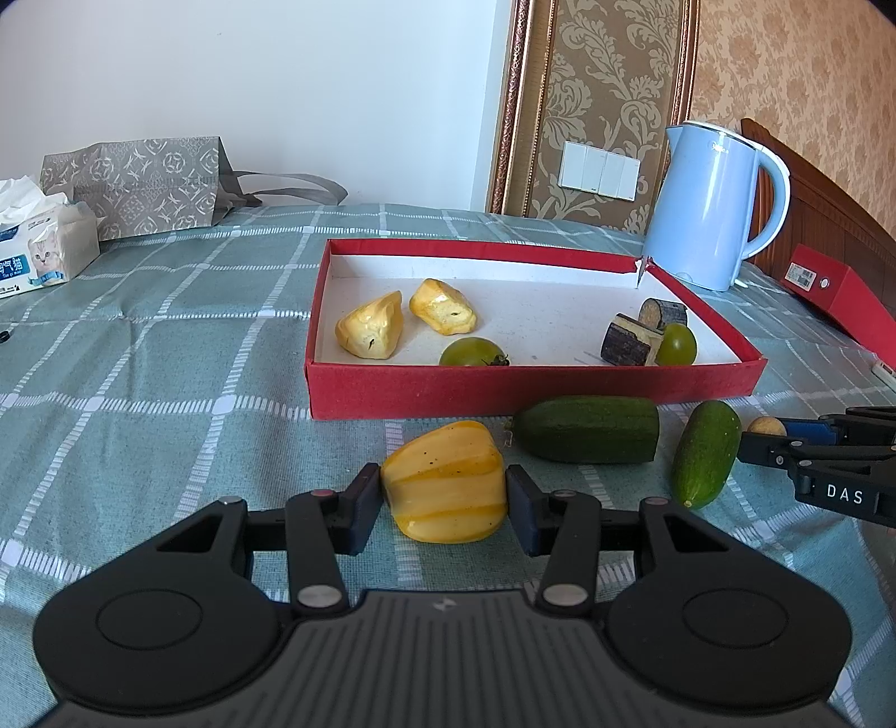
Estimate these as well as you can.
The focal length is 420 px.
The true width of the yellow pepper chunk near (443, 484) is 42 mm.
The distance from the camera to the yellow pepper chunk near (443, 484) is 140 mm.
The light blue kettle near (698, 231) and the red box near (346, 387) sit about 534 mm from each other.
